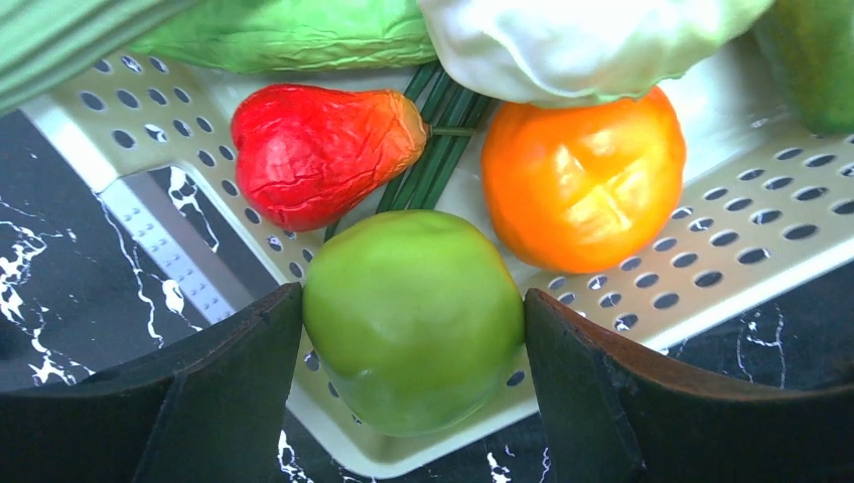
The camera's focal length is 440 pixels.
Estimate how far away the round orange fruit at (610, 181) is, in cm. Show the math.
Physical size ≈ 7.0 cm
Opposite edges: (486, 195), (683, 173)
Size in the image = √((683 - 486)² + (195 - 173)²) = 198 px
Distance from the camera = focal length · physical size / size in the image = 440 · 7.0 / 198 = 15.6 cm
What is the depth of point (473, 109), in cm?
18.6
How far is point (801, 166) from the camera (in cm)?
16.1
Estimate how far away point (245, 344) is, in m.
0.091
